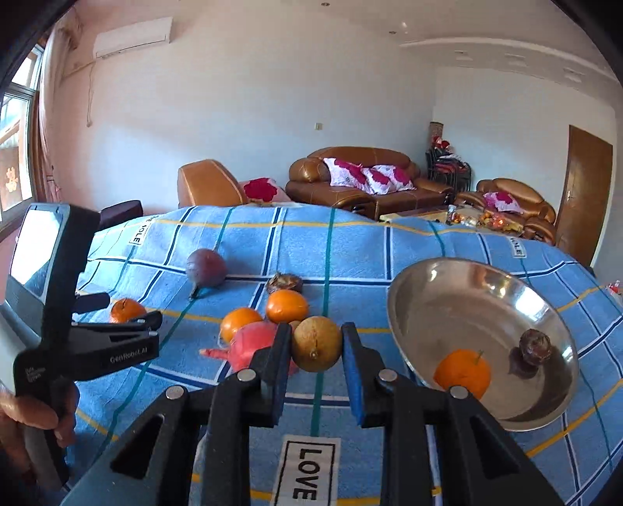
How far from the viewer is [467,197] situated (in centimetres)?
269.9

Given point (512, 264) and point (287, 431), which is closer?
point (287, 431)

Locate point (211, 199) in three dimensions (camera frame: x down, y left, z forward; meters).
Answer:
(-0.344, 0.519, 1.095)

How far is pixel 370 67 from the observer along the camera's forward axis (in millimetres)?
2405

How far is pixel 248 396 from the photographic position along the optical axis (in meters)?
0.071

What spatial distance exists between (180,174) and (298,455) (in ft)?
5.124

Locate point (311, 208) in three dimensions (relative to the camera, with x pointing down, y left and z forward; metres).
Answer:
(-0.089, 0.004, 0.347)

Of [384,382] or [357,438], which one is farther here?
[357,438]

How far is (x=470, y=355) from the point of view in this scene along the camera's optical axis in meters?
0.144

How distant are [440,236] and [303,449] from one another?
12.28 inches

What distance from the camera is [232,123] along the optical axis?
199.0 cm

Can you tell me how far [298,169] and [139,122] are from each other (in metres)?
1.775

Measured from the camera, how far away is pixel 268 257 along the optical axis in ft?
1.019

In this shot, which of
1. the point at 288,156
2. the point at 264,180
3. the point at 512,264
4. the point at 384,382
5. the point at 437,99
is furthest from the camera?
the point at 437,99

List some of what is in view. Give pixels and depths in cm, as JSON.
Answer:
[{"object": "bowl", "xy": [460, 287], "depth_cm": 26.3}, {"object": "brownish-yellow fruit", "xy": [317, 343], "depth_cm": 10.6}]

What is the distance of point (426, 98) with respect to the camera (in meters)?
3.124

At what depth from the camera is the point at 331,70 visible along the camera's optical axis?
2.198 meters

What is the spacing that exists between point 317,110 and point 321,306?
285.7cm
